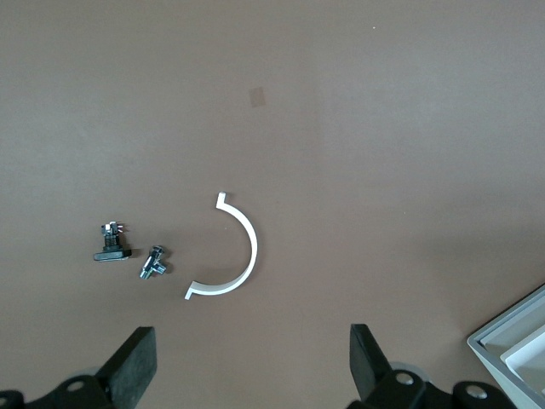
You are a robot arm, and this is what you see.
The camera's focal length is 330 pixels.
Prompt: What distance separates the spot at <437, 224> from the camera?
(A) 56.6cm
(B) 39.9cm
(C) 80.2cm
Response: (A) 56.6cm

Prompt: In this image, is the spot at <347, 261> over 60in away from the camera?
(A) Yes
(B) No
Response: (B) No

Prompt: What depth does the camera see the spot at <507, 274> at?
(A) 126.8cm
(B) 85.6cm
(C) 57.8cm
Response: (C) 57.8cm

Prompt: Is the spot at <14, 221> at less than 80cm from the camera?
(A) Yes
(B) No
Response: (A) Yes

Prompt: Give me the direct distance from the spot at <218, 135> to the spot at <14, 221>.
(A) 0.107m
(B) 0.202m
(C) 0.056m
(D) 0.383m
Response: (D) 0.383m

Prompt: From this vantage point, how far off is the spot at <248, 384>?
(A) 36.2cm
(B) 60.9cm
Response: (B) 60.9cm

